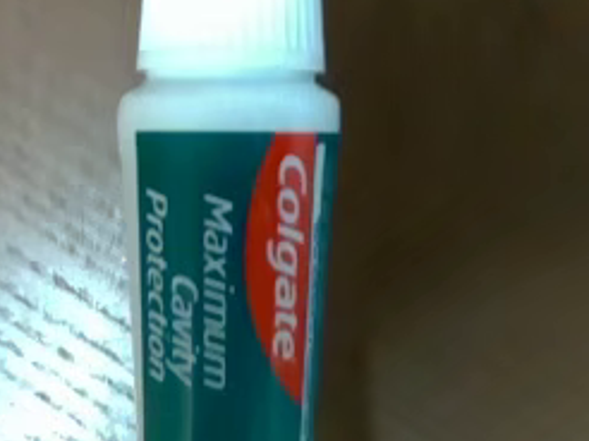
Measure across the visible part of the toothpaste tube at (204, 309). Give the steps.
True size: about 1.7 cm
Endpoints: (132, 309), (322, 309)
Size in the image = 322 - 132 = 190 px
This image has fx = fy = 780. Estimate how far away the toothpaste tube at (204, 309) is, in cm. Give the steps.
Distance = focal length * true size / size in the image = 780 * 1.7 / 190 = 7.0 cm
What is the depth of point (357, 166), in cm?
11.1
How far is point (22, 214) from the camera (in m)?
0.12
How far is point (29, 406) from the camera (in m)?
0.13
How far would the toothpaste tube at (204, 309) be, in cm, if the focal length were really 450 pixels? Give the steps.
Distance = focal length * true size / size in the image = 450 * 1.7 / 190 = 4.0 cm
